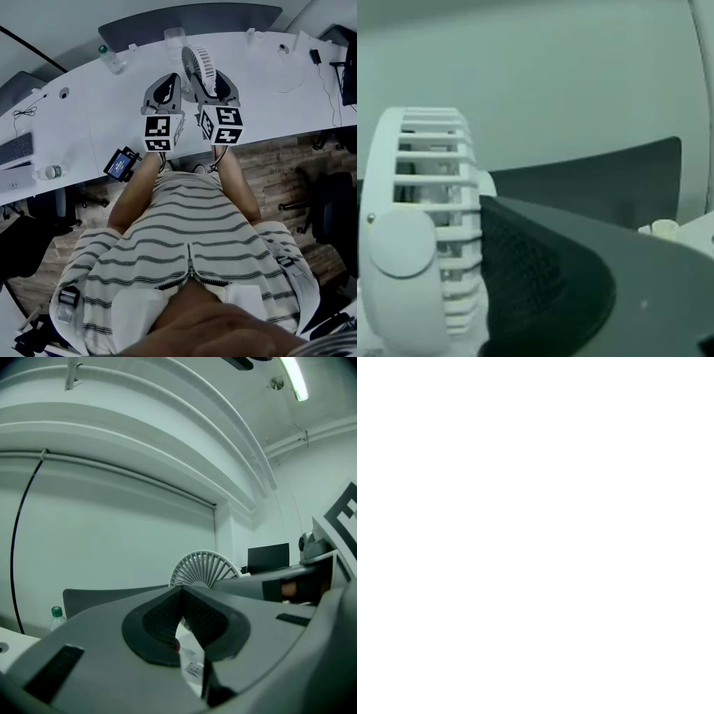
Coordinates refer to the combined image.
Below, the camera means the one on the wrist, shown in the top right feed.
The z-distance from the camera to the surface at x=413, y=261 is 7.5cm.
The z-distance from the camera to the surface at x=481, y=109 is 70.3cm.
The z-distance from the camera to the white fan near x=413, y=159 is 8.5cm.
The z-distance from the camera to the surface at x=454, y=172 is 9.5cm.
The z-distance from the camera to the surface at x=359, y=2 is 47.8cm.
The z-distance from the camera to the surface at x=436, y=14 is 57.1cm.
